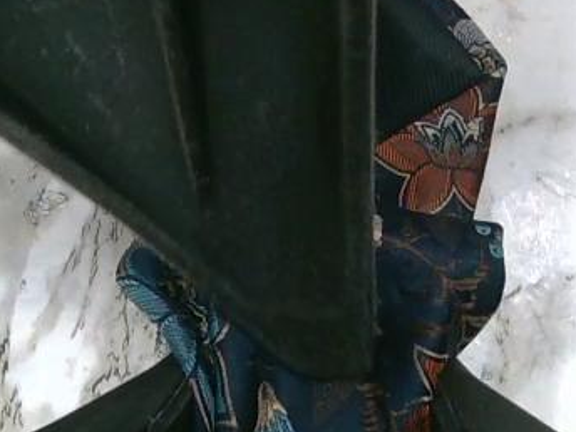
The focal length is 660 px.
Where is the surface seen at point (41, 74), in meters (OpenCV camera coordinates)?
(-0.029, -0.017, 0.081)

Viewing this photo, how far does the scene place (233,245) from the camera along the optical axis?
0.265 feet

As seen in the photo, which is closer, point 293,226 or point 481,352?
point 293,226

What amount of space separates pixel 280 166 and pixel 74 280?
0.105 meters

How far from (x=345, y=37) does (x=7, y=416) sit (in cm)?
13.4

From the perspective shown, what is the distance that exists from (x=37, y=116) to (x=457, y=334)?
7.2 cm

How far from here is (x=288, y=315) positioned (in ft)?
0.265

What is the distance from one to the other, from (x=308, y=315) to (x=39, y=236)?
0.350 ft

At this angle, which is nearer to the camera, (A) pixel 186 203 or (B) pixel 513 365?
(A) pixel 186 203

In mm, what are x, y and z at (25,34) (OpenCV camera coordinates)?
(-30, -21, 80)

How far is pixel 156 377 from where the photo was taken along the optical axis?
10.4 centimetres

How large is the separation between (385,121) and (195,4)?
5.3cm

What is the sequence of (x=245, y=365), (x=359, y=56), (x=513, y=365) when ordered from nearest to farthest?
(x=359, y=56) < (x=245, y=365) < (x=513, y=365)

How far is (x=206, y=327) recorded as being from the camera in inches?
4.22

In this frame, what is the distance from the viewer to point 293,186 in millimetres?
74

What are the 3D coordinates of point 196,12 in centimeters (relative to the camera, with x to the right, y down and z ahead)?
(-0.9, -2.1, 7.0)

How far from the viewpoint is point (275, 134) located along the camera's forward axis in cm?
7.3

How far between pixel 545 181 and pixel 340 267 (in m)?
0.106

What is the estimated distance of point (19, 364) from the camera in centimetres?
16.0

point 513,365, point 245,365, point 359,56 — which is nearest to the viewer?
point 359,56

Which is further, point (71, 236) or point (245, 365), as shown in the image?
point (71, 236)

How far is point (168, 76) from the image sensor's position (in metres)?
0.074

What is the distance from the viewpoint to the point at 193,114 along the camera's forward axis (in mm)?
75
